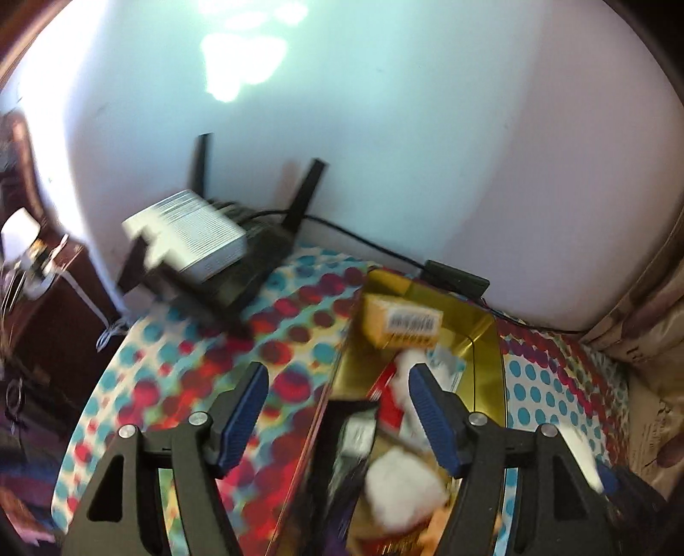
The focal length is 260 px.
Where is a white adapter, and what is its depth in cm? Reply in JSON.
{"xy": [193, 240], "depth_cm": 20.9}
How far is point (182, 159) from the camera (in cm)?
28.7
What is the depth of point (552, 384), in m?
0.263
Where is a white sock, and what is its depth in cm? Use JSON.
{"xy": [402, 488], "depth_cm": 13.4}
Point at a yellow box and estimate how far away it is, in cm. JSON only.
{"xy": [402, 327], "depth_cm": 18.2}
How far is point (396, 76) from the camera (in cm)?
18.4
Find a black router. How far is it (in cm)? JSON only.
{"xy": [240, 274], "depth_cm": 23.7}
